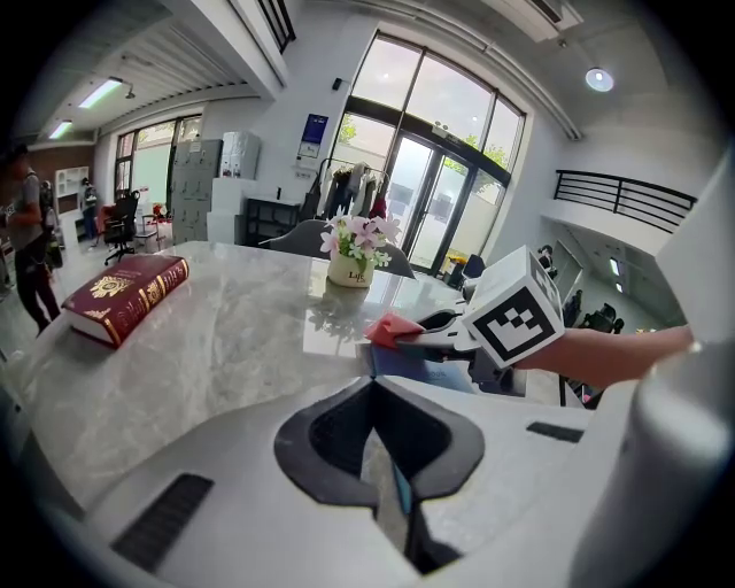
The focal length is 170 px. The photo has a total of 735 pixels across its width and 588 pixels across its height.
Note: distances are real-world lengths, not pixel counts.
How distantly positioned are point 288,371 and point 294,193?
2.95 meters

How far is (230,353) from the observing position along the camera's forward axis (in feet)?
0.61

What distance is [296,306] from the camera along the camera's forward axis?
318 millimetres

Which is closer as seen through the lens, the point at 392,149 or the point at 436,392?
the point at 436,392

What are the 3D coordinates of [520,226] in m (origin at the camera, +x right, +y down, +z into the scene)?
(3.312, -1.449, 2.952)

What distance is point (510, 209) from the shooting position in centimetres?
279.1

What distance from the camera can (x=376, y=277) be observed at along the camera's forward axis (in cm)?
57.6

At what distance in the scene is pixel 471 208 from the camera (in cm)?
306.2

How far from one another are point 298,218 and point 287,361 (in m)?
2.77

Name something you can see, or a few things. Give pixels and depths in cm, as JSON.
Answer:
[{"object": "pink cloth", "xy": [393, 330], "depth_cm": 22.3}]

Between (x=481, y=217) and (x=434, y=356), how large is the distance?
4.13 m

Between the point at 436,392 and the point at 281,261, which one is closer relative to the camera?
the point at 436,392

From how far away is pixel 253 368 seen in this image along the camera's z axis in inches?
7.14

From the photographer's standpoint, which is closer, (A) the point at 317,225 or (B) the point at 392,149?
(A) the point at 317,225

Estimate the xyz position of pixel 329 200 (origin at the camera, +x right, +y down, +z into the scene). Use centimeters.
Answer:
(-57.6, -132.9, 228.7)

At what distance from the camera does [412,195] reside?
9.492 feet

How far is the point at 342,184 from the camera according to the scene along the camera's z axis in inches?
89.84

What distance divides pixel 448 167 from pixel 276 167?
9.877 ft
